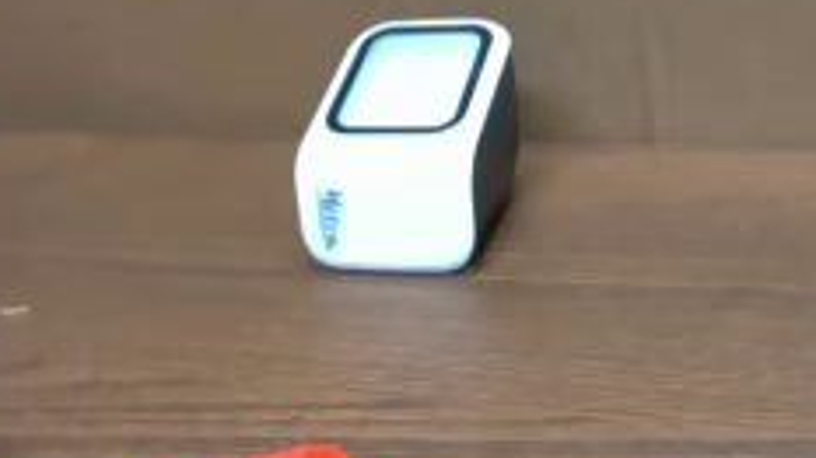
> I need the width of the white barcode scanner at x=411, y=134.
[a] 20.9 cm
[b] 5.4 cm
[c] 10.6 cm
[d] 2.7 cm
[c]
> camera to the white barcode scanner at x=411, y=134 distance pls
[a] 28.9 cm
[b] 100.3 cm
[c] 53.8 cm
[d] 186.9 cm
[c]
